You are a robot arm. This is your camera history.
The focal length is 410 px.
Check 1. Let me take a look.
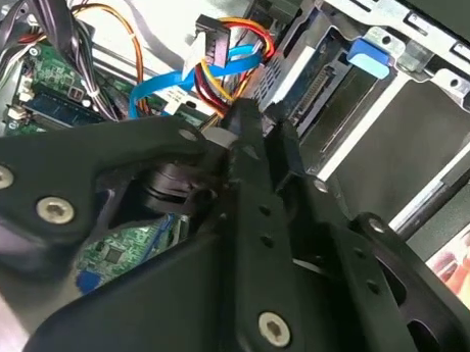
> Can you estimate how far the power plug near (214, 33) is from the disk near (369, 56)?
approx. 6.5cm
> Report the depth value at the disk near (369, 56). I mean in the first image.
approx. 15.4cm
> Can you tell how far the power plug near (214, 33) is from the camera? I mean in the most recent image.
approx. 17.1cm
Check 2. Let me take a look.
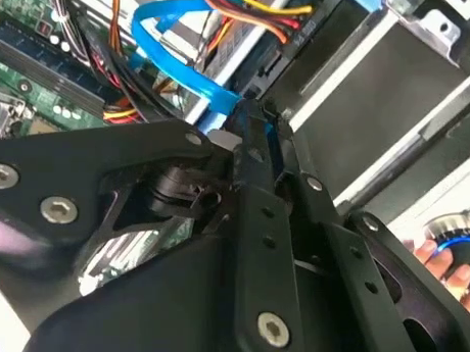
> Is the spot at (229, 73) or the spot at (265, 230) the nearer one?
the spot at (265, 230)
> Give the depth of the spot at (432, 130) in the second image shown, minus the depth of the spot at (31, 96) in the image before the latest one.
-12.7cm
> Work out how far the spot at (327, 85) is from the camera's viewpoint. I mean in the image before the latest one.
approx. 17.2cm
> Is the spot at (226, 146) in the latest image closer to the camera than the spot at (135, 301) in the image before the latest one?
no
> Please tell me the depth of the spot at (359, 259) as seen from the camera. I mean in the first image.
approx. 9.2cm
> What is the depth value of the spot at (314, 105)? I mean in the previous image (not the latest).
approx. 17.8cm
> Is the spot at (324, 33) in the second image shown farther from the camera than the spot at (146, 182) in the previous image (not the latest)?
yes
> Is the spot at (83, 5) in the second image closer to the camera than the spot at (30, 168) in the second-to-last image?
no
